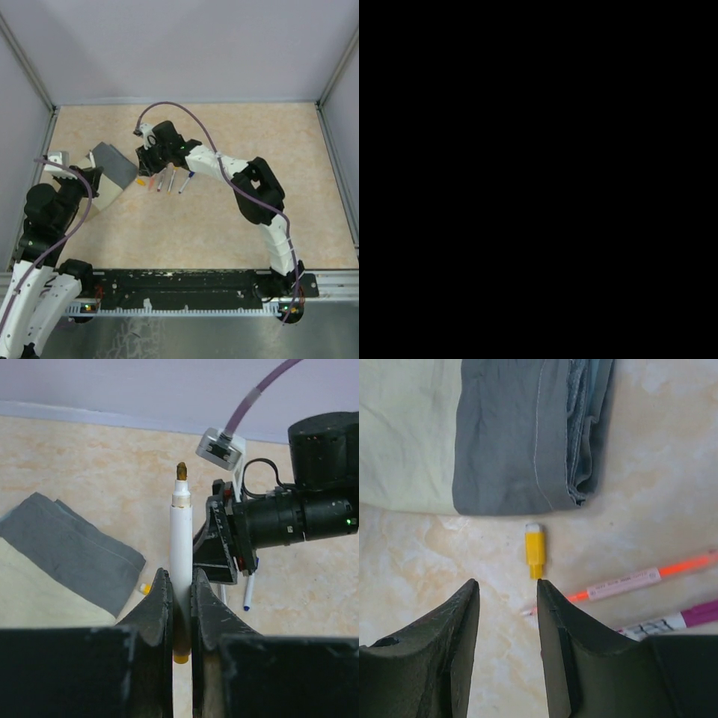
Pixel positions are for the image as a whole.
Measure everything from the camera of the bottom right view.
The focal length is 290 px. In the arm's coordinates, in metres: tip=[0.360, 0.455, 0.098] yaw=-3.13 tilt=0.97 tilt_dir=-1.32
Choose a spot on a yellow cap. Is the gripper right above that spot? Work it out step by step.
Yellow cap: at (534, 550)
Going straight down, the gripper lands at: (544, 572)
Gap right in the picture: about -0.004 m
Gap up in the picture: about 0.017 m
Picture right, in the arm's axes = (cos(yaw), sin(yaw)) = (cos(-3.13), sin(-3.13)) = (-1.000, -0.012)
Picture up, in the arm's axes = (-sin(yaw), cos(yaw)) = (0.012, -1.000)
Move = gap right * picture right + gap up * picture up = -0.004 * (-1.000, -0.012) + 0.017 * (0.012, -1.000) = (0.004, -0.017) m
Goal = tip + move = (0.360, 0.455) + (0.004, -0.017) = (0.364, 0.438) m
Length of the move = sqrt(0.004^2 + (-0.017)^2) = 0.017 m
Lined up (within 0.02 m)? 0.017 < 0.02, so yes
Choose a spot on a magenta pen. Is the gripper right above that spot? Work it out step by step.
Magenta pen: at (714, 608)
Going straight down, the gripper lands at: (544, 572)
Gap right in the picture: about 0.110 m
Gap up in the picture: about -0.018 m
Picture right, in the arm's axes = (cos(yaw), sin(yaw)) = (cos(-3.13), sin(-3.13)) = (-1.000, -0.012)
Picture up, in the arm's axes = (-sin(yaw), cos(yaw)) = (0.012, -1.000)
Move = gap right * picture right + gap up * picture up = 0.110 * (-1.000, -0.012) + (-0.018) * (0.012, -1.000) = (-0.110, 0.017) m
Goal = tip + move = (0.360, 0.455) + (-0.110, 0.017) = (0.250, 0.472) m
Length of the move = sqrt((-0.110)^2 + 0.017^2) = 0.111 m
Lined up (within 0.02 m)? 0.111 >= 0.02, so no
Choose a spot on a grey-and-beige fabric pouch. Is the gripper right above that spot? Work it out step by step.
Grey-and-beige fabric pouch: at (465, 433)
Going straight down, the gripper lands at: (544, 572)
Gap right in the picture: about -0.054 m
Gap up in the picture: about 0.104 m
Picture right, in the arm's axes = (cos(yaw), sin(yaw)) = (cos(-3.13), sin(-3.13)) = (-1.000, -0.012)
Picture up, in the arm's axes = (-sin(yaw), cos(yaw)) = (0.012, -1.000)
Move = gap right * picture right + gap up * picture up = -0.054 * (-1.000, -0.012) + 0.104 * (0.012, -1.000) = (0.055, -0.103) m
Goal = tip + move = (0.360, 0.455) + (0.055, -0.103) = (0.415, 0.352) m
Length of the move = sqrt(0.055^2 + (-0.103)^2) = 0.117 m
Lined up (within 0.02 m)? 0.117 >= 0.02, so no
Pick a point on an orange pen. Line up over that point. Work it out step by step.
Orange pen: at (629, 580)
Going straight down, the gripper lands at: (544, 572)
Gap right in the picture: about 0.061 m
Gap up in the picture: about -0.004 m
Picture right, in the arm's axes = (cos(yaw), sin(yaw)) = (cos(-3.13), sin(-3.13)) = (-1.000, -0.012)
Picture up, in the arm's axes = (-sin(yaw), cos(yaw)) = (0.012, -1.000)
Move = gap right * picture right + gap up * picture up = 0.061 * (-1.000, -0.012) + (-0.004) * (0.012, -1.000) = (-0.061, 0.003) m
Goal = tip + move = (0.360, 0.455) + (-0.061, 0.003) = (0.299, 0.458) m
Length of the move = sqrt((-0.061)^2 + 0.003^2) = 0.061 m
Lined up already (within 0.02 m)? 0.061 >= 0.02, so no
